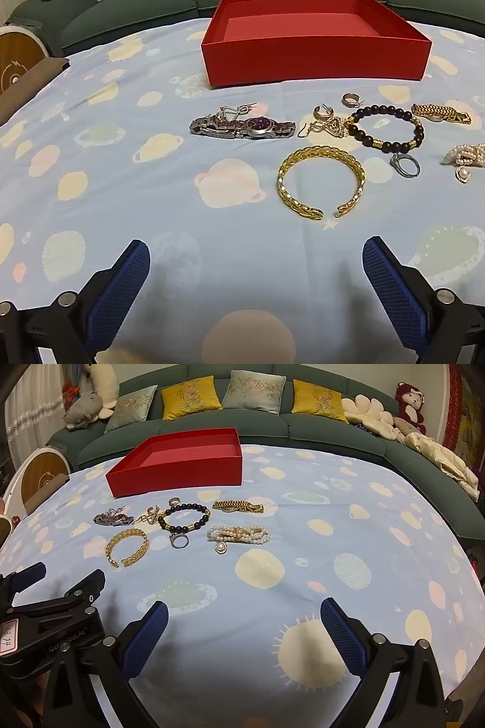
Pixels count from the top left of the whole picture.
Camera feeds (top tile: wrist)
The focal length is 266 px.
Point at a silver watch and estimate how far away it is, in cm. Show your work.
Position in the image: (242, 126)
Opposite edges: (190, 124), (295, 129)
Size in the image = √((295 - 190)² + (129 - 124)²) = 105 px
Physical size ≈ 8.7 cm
Distance = focal length × physical size / size in the image = 266 × 8.7 / 105 = 22.0 cm
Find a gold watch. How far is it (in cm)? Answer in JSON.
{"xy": [439, 113], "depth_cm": 20.3}
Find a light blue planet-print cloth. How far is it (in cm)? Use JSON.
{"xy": [126, 181], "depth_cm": 19.3}
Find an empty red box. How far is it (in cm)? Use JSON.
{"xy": [316, 58], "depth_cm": 23.7}
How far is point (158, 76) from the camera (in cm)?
30.3
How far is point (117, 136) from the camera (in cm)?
23.3
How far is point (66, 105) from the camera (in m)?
0.30
